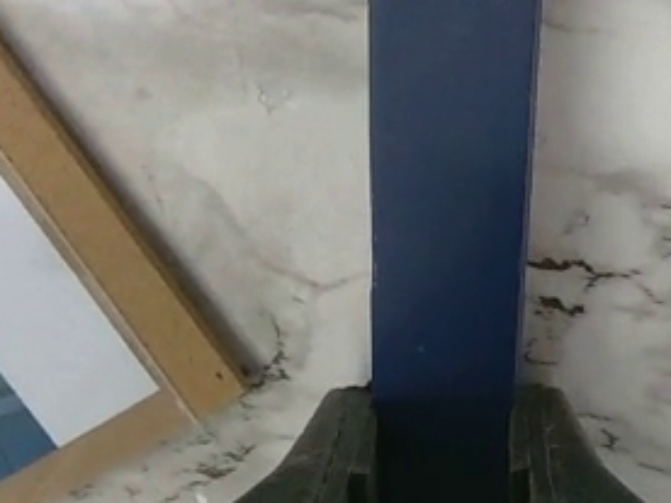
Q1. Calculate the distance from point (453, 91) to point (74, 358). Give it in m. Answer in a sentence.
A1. The distance from point (453, 91) to point (74, 358) is 0.088 metres.

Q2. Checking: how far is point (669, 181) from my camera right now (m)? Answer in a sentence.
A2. The depth of point (669, 181) is 0.129 metres.

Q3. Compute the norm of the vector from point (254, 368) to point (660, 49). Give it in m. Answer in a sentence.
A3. Point (254, 368) and point (660, 49) sit about 0.084 metres from each other.

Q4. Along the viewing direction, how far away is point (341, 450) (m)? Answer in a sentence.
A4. In camera coordinates, point (341, 450) has a depth of 0.115 metres.

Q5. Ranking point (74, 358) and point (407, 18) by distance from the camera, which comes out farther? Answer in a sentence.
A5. Of point (74, 358) and point (407, 18), the camera is farther from point (74, 358).

